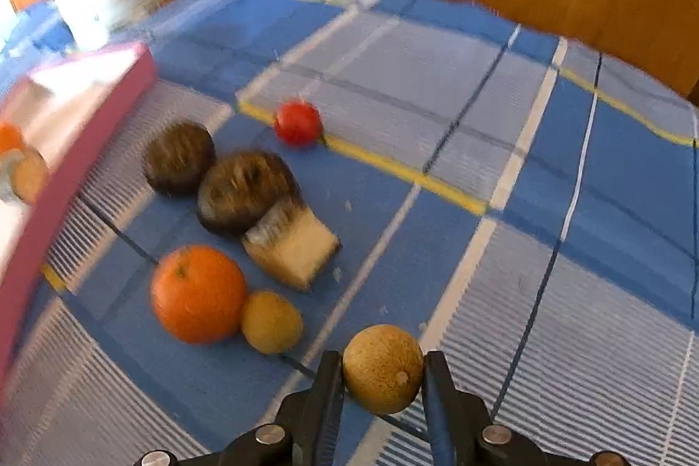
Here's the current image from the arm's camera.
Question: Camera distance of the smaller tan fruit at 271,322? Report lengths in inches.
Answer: 5.4 inches.

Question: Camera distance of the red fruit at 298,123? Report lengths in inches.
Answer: 7.4 inches.

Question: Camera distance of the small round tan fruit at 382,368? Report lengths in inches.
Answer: 4.2 inches.

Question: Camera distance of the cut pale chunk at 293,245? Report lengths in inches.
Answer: 5.6 inches.

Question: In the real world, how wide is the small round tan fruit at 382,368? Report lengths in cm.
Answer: 2.4 centimetres.

